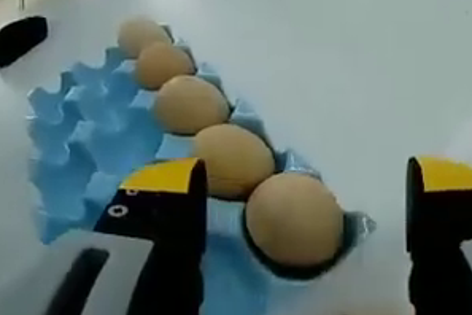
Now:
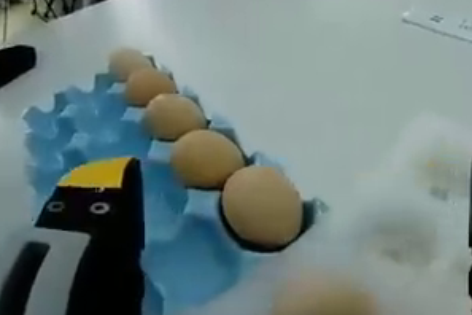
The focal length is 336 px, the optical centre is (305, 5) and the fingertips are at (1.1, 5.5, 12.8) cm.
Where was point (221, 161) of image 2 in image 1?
[246, 163]
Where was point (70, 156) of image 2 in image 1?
[74, 148]
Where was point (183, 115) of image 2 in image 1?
[201, 103]
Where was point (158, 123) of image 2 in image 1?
[171, 112]
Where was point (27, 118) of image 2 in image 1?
[33, 101]
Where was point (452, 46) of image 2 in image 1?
out of view
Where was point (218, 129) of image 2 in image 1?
[243, 121]
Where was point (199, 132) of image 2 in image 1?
[220, 127]
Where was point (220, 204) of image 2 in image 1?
[244, 219]
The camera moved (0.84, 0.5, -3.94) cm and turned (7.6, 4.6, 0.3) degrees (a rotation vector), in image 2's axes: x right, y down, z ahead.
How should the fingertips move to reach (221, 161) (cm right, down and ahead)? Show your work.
Match in image 1: (246, 163)
Lens distortion: large, but it has little effect on this depth
Without the rotation = (246, 163) rotated by (-7.6, -4.6, -0.3) degrees = (213, 225)
Shift in y = 225 - 161 = 64 px
Pixels from centre = 225 - 5 = 220 px
Depth = (focal length · move down - pixels from centre · move ahead) / shift = (336 · 0.5 - 220 · (-3.94)) / 64 = (168 - (-866.8)) / 64 = 1034.8 / 64 = 16.2 cm
Right of the camera ≈ -4.5 cm
Down from the camera ≈ 8.3 cm
Offset = (right, down, depth) - fingertips = (-4.5, 8.3, 16.2) - (1.1, 5.5, 12.8) = (-5.6, 2.8, 3.4) cm
Is that point where the fingertips would close? no
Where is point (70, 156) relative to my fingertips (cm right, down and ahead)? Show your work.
Match in image 1: (74, 148)
Lens distortion: large, but it has little effect on this depth
Without the rotation = (74, 148) rotated by (-7.6, -4.6, -0.3) degrees = (14, 217)
Shift in y = 217 - 156 = 61 px
Pixels from centre = 217 - 5 = 212 px
Depth = (focal length · move down - pixels from centre · move ahead) / shift = (336 · 0.5 - 212 · (-3.94)) / 61 = (168 - (-835.28)) / 61 = 1003.28 / 61 = 16.4 cm
Right of the camera ≈ -15.4 cm
Down from the camera ≈ 9.9 cm
Offset = (right, down, depth) - fingertips = (-15.4, 9.9, 16.4) - (1.1, 5.5, 12.8) = (-16.5, 4.4, 3.6) cm
Is that point where the fingertips would close? no
